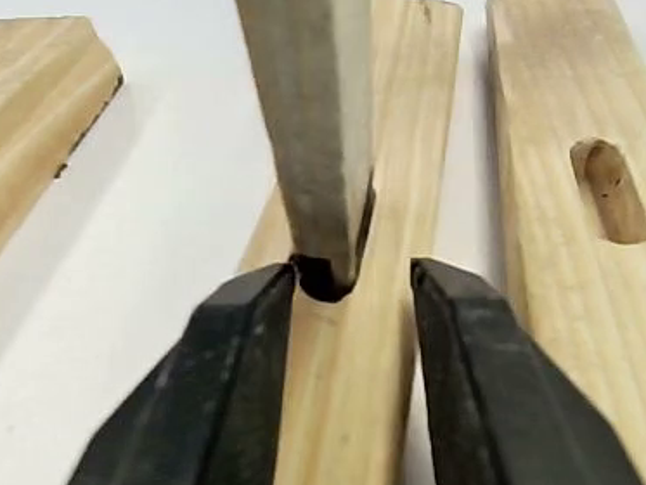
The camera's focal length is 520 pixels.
Q1. Calculate the distance from the flat leg at (357, 454) to the point at (97, 397). [meters]
A1. 0.068

Q2. Which is nearer to the camera, would you say: the flat leg at (357, 454) or the point at (613, 32)?
A2. flat leg at (357, 454)

Q3. Where along the depth axis is the point at (264, 248), counting from the camera in meters?
A3. 0.112

Q4. If you stretched a string from the point at (49, 352) straight to the point at (413, 161), how long would it be in meters?
A4. 0.099

Q5. How far into the scene is the point at (413, 161), counting from the camera in meters?
A5. 0.130

Q6. does the point at (97, 397) sit further than 0.057 m away from the lens
A6. Yes.

Q7. How far away does the point at (596, 258) sit from the point where this was shot in meters?
A7. 0.102

